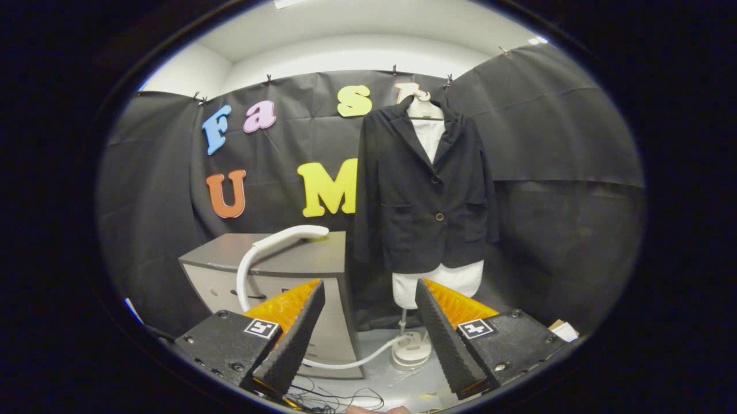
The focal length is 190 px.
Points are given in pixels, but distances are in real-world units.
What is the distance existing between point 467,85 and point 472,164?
2.237 feet

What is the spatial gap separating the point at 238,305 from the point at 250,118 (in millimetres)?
1084

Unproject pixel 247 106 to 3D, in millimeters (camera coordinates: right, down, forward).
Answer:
(-775, -725, 750)

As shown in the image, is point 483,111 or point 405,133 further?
point 483,111

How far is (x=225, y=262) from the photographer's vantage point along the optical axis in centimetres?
35.4

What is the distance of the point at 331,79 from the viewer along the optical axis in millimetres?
799

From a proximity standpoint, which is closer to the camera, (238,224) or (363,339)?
(238,224)

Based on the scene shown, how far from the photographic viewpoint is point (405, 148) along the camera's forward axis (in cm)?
53.7

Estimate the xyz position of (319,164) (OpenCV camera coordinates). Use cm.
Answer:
(-27.7, -26.5, 90.3)

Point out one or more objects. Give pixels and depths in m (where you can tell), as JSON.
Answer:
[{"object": "thin pole", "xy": [403, 321], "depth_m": 0.739}, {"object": "dark jacket", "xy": [425, 190], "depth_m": 0.552}, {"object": "white dress form", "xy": [458, 279], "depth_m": 0.545}, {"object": "small light box", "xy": [563, 330]}, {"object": "gray cabinet", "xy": [288, 276], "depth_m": 0.357}]

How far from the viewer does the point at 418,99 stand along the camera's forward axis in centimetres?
55.2

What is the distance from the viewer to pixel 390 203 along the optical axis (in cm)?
55.9

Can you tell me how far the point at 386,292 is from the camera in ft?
3.60

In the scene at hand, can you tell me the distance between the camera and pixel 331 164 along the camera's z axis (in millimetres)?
913

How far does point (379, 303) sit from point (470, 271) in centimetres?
80.8

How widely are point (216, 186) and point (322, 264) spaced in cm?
100.2

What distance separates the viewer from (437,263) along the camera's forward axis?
539mm
